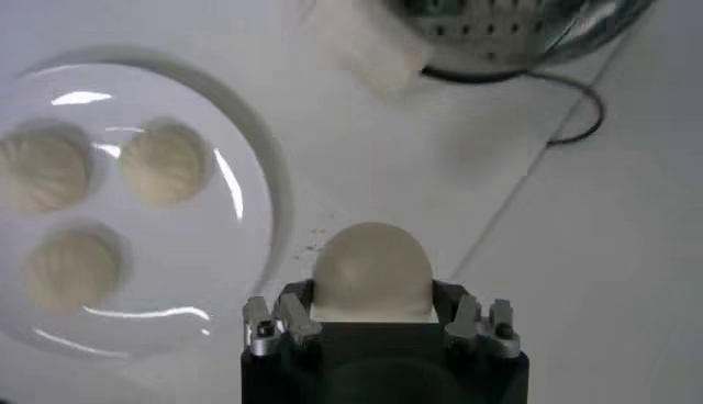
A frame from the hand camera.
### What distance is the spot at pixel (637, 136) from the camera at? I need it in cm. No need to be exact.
56 cm from the camera.

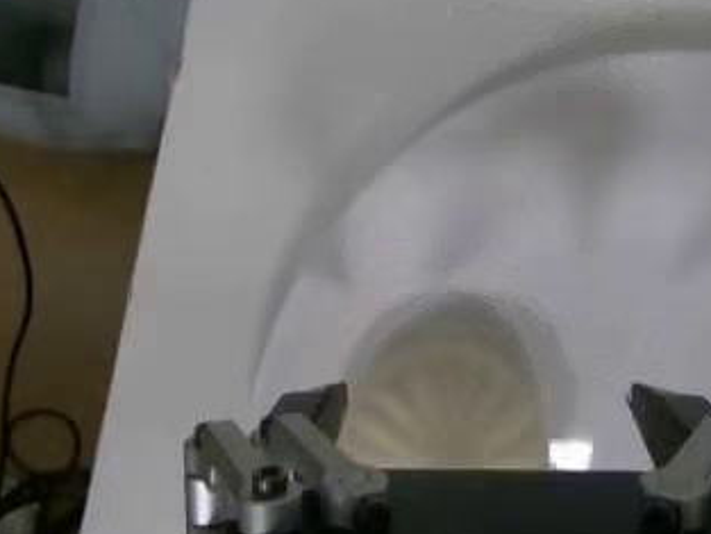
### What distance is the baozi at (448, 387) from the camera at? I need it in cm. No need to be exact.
25 cm from the camera.

